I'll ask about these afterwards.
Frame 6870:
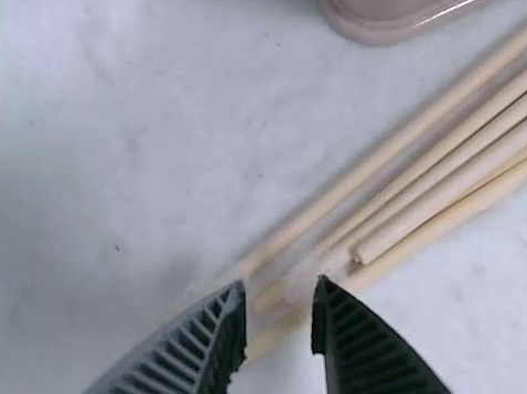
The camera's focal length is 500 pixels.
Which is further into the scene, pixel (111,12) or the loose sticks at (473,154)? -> Pixel (111,12).
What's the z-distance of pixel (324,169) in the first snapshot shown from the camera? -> 15.5 centimetres.
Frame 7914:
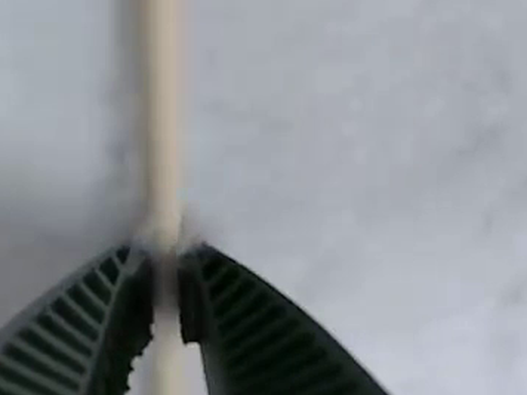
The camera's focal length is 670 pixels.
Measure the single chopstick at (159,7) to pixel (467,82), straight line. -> 5.5 centimetres.
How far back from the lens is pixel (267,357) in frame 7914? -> 10.1 centimetres.
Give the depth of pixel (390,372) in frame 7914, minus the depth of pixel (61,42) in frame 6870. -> -2.8 centimetres.
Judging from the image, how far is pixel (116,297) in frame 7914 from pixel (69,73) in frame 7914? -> 3.9 centimetres.
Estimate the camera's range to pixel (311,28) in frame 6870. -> 16.5 centimetres.
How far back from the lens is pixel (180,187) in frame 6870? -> 16.1 centimetres.
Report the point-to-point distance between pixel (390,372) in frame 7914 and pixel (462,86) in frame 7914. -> 6.5 centimetres.
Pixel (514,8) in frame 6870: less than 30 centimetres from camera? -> Yes.
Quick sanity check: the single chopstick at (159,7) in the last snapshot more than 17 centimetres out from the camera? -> No.
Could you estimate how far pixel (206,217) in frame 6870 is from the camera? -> 15.8 centimetres.
